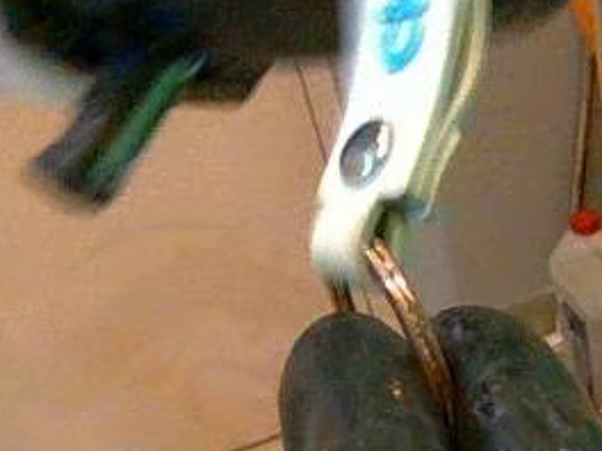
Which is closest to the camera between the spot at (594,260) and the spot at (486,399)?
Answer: The closer one is the spot at (486,399).
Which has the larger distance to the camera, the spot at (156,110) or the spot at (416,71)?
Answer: The more distant is the spot at (156,110).
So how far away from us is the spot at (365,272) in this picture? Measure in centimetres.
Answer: Roughly 9 cm from the viewpoint.
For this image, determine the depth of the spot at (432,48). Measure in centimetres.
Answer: Depth: 9 cm.
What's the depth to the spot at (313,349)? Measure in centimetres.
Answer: 9 cm.
